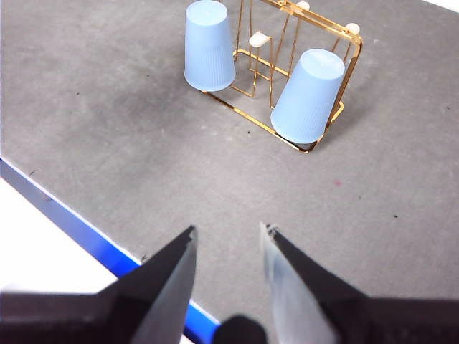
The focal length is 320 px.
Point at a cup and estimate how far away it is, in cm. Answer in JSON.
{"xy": [209, 64], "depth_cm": 46.3}
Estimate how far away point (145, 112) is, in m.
0.53
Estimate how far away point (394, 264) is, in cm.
42.0
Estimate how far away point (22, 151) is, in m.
0.49
